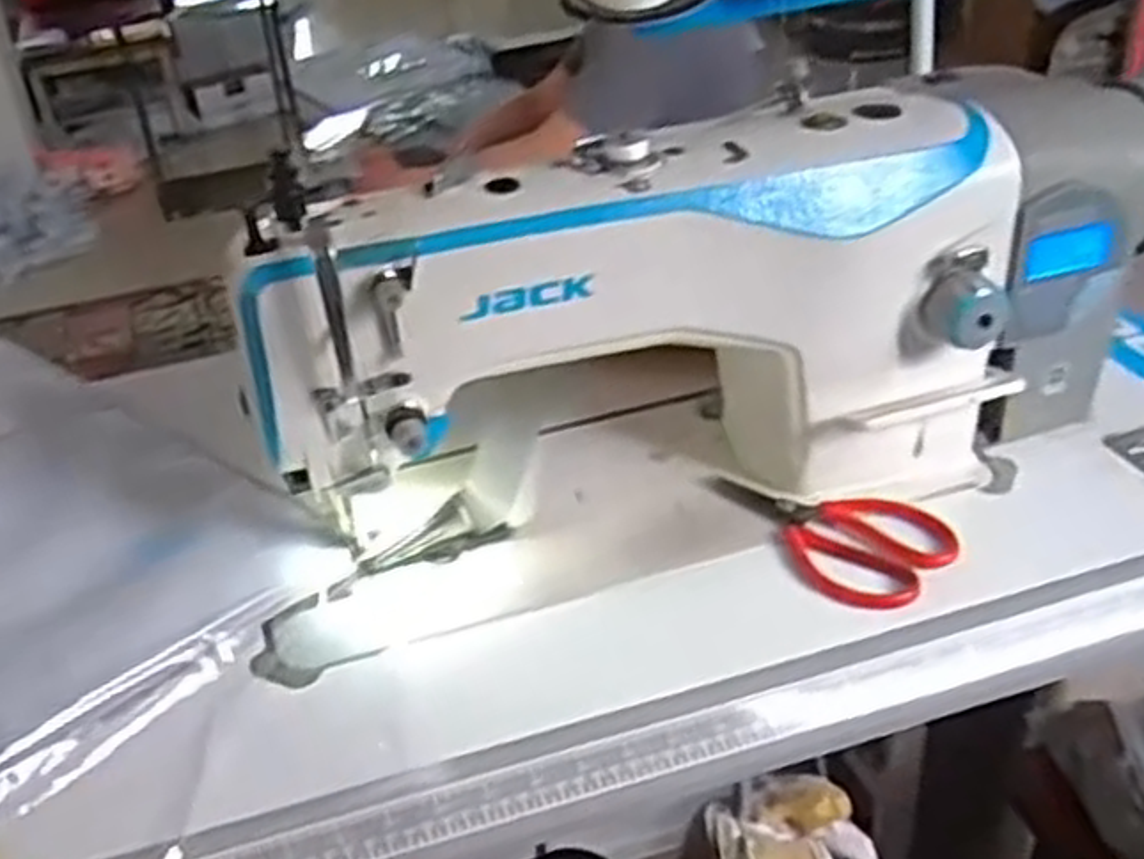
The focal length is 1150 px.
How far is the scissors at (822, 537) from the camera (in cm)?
71.3
